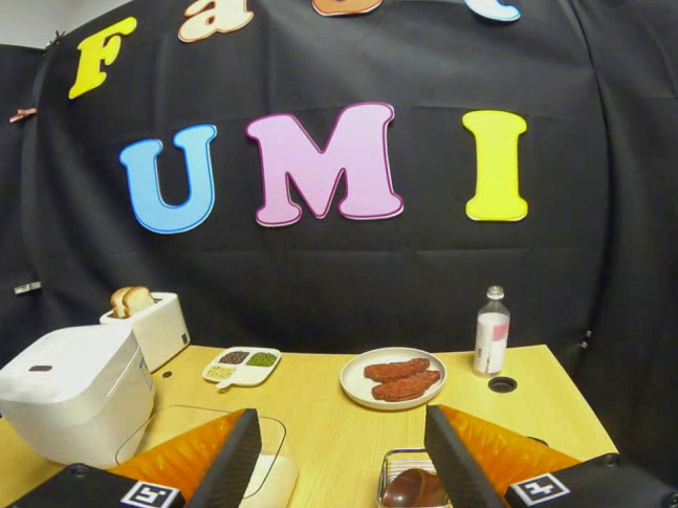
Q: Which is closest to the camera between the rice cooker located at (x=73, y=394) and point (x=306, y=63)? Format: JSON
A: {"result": "rice cooker located at (x=73, y=394)"}
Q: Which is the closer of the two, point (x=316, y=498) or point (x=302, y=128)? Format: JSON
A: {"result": "point (x=316, y=498)"}
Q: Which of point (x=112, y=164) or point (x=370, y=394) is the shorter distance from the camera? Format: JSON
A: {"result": "point (x=370, y=394)"}
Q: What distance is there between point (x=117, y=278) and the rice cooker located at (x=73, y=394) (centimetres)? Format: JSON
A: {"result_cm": 62.6}
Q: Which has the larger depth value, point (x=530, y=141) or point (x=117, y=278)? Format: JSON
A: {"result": "point (x=117, y=278)"}
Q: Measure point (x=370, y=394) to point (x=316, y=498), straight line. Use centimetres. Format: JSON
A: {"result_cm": 26.7}
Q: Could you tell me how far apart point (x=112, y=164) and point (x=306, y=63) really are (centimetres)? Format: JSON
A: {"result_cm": 63.4}
